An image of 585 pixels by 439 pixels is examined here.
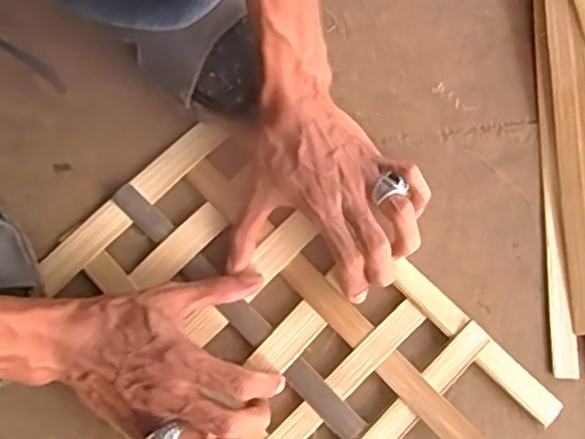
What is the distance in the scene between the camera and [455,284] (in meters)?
0.481

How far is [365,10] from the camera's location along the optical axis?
0.545 meters

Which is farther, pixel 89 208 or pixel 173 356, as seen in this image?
pixel 89 208

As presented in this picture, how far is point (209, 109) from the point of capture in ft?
1.716

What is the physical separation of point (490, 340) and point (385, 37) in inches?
10.14

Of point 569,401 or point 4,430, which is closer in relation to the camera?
point 569,401

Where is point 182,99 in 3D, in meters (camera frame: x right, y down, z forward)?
(-0.080, -0.091, 0.518)

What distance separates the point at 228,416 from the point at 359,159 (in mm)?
198

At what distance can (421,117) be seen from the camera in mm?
513

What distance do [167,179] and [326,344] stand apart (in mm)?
177

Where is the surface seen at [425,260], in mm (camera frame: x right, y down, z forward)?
(102, 31, 488)

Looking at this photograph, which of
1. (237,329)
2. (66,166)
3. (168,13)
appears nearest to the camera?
(168,13)

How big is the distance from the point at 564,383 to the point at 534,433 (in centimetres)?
4.2

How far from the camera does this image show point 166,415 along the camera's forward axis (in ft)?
1.467

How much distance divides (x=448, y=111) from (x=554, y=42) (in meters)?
0.102

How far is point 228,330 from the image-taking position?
49.4 cm

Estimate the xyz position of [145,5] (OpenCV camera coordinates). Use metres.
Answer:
(-0.079, -0.120, 0.384)

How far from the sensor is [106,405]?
0.463m

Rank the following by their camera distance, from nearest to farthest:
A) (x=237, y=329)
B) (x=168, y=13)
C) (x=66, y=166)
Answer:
(x=168, y=13)
(x=237, y=329)
(x=66, y=166)

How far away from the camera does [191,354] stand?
0.444 metres

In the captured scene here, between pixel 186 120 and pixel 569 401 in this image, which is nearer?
pixel 569 401

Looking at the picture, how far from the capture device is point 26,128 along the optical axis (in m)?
0.557

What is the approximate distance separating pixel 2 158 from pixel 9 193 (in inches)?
1.19
